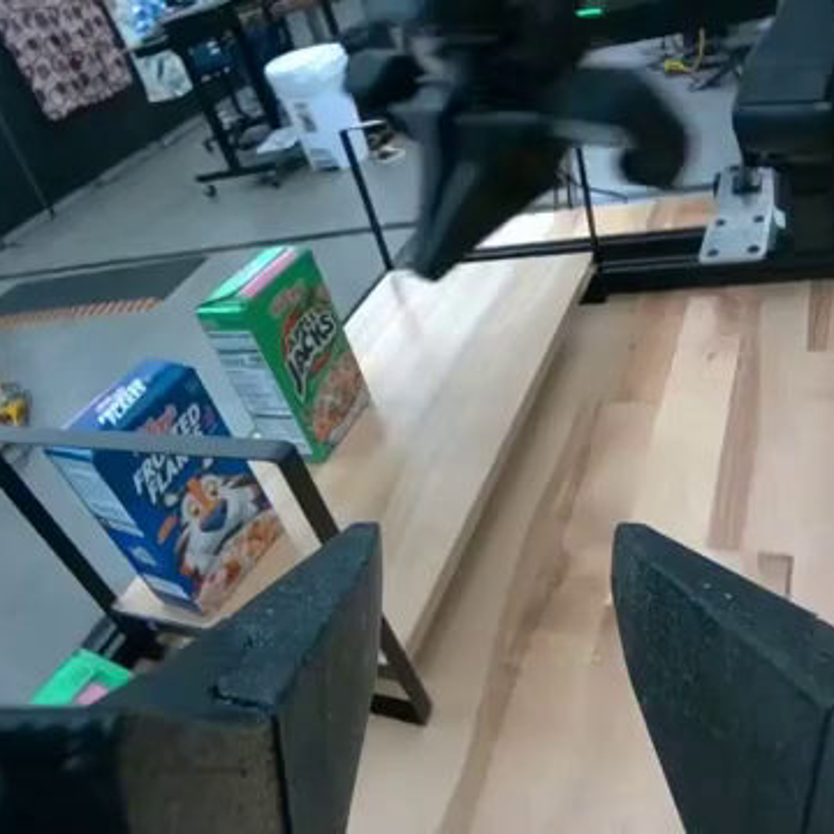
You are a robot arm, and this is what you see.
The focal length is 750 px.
| sideways alignment to the green cereal box near (272,323) | left 105 mm |
| lateral correction for the blue cereal box near (184,510) | left |
| fingertips to the green cereal box near (272,323) along approach axis | 341 mm |
| the blue cereal box near (184,510) depth along approach from the jaw tips | 250 mm |
